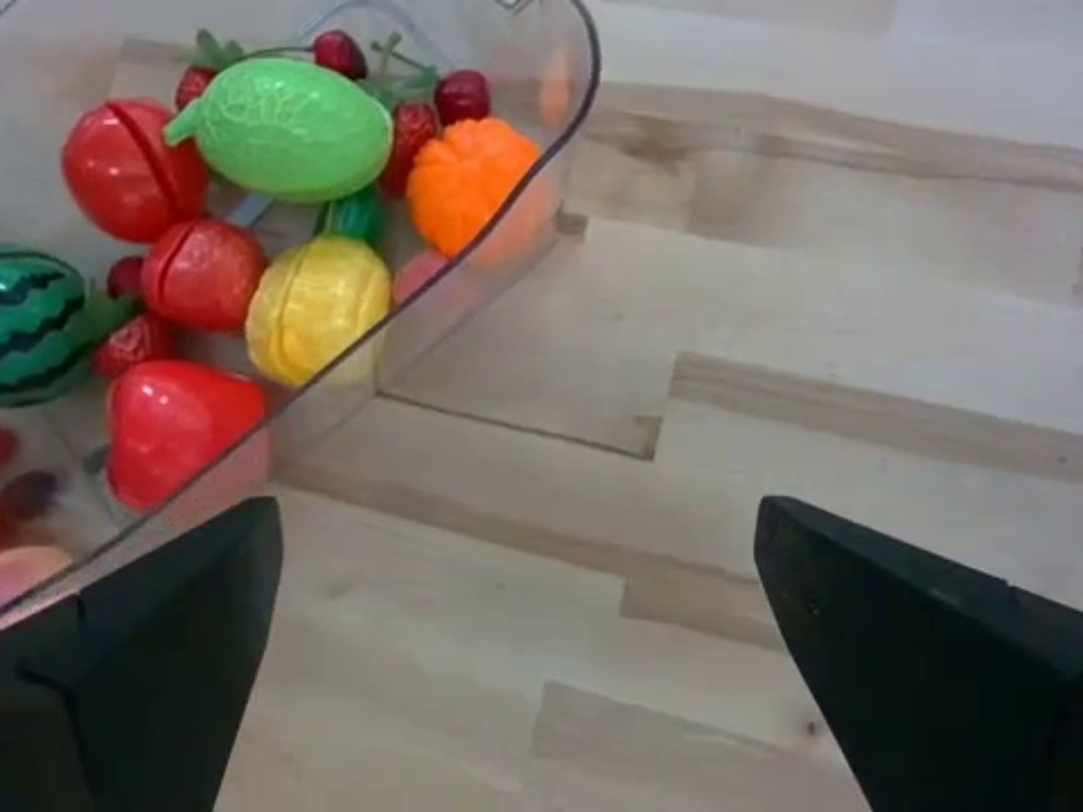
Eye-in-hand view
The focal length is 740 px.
With zero at the image's left edge, would a horizontal ruler reading at the yellow fruit seen at x=321, y=301 exceed one at the striped watermelon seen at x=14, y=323?
yes
If the image is covered over from the bottom upward, is the yellow fruit seen at x=321, y=301 hidden before the red tomato seen at x=136, y=179?
yes
Sweeping across the image from its left edge, which of the yellow fruit seen at x=321, y=301 or the striped watermelon would the gripper draw level with first?
the striped watermelon
Suppose the planner flips the frame vertically. Which side, left or right, holds the red tomato seen at x=136, y=179?
left
